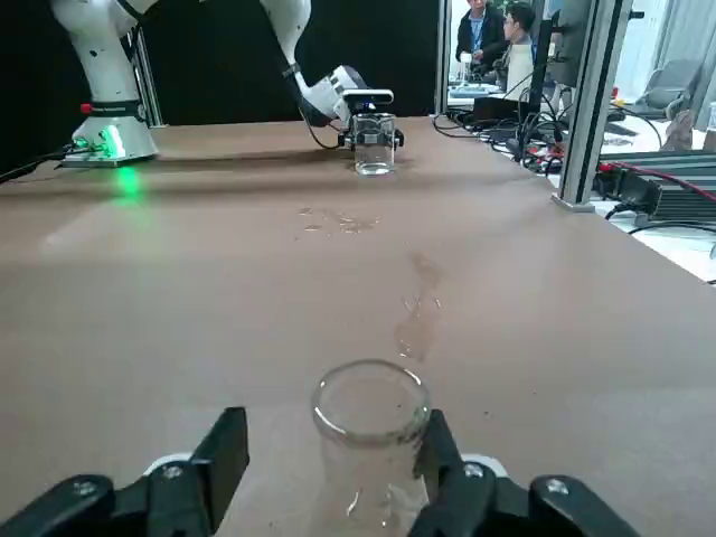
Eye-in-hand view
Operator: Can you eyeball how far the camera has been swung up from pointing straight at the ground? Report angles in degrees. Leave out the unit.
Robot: 64
